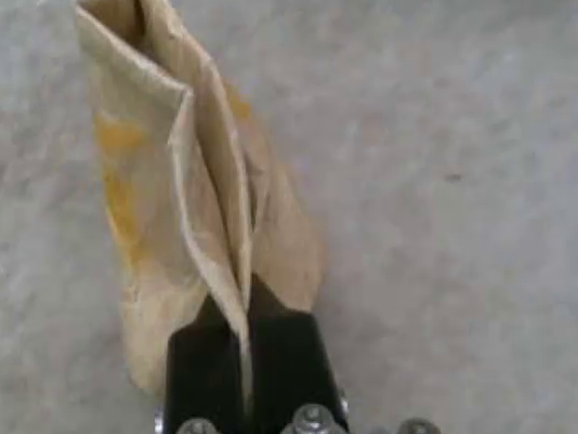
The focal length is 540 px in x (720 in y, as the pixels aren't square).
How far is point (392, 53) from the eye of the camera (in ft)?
0.650

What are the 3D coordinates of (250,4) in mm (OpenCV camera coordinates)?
(-15, -60, 201)

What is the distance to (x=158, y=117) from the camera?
115 millimetres

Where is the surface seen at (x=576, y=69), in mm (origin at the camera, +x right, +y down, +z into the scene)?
(99, -39, 202)

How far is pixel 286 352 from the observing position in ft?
0.338

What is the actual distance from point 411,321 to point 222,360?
0.267 feet

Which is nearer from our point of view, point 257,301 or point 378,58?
point 257,301

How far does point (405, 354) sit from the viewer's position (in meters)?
0.163

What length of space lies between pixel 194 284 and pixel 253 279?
0.044 ft

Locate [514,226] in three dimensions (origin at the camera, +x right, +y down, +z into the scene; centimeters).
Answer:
(7.0, 0.2, 18.0)

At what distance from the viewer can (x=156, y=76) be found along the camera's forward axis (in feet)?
0.366

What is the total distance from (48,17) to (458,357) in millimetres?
169

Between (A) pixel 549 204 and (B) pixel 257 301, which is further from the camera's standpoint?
(A) pixel 549 204

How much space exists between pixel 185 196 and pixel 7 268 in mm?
88

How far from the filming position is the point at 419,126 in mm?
190

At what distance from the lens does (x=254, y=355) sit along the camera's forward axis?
103 mm

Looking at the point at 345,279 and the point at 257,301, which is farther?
the point at 345,279

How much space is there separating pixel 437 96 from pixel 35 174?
14.1cm

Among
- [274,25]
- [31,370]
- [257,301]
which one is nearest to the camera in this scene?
[257,301]

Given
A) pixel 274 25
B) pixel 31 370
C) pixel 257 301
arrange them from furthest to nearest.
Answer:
pixel 274 25, pixel 31 370, pixel 257 301

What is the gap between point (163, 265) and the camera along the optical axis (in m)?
0.125

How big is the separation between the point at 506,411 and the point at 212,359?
0.323ft

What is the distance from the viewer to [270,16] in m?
0.200
